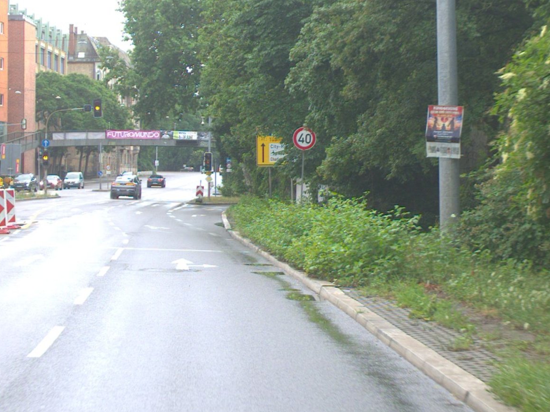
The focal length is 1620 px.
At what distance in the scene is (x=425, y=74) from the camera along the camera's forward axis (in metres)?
32.5

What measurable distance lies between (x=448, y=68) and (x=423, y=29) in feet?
18.4

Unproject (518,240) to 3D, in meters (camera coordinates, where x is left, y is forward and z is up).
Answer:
(-3.62, 24.14, -0.50)

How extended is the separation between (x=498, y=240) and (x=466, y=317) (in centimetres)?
763

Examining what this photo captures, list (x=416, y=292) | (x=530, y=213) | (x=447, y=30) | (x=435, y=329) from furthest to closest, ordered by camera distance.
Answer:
1. (x=447, y=30)
2. (x=530, y=213)
3. (x=416, y=292)
4. (x=435, y=329)

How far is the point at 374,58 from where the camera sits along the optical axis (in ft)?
98.9

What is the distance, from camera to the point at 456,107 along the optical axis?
25866mm

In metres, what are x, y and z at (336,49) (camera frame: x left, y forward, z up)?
(-1.36, 35.73, 3.44)

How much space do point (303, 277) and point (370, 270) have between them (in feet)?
14.7

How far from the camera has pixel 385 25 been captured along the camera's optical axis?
29.7 metres

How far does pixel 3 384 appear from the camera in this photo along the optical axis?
11997 mm

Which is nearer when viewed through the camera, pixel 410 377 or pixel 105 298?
pixel 410 377

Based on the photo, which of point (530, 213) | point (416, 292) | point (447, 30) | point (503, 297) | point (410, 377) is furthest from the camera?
point (447, 30)

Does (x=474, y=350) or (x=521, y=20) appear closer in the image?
(x=474, y=350)

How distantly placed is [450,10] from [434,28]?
201 inches

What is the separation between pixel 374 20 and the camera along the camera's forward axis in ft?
97.8

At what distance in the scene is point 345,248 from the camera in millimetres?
23538

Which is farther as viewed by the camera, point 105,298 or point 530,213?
point 530,213

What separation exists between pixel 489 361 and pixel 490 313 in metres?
4.82

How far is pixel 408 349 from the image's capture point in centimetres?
1489

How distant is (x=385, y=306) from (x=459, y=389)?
7243 mm

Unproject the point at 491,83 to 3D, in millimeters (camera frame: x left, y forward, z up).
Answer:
(-4151, 31145, 2335)

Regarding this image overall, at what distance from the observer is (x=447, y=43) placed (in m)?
32.2
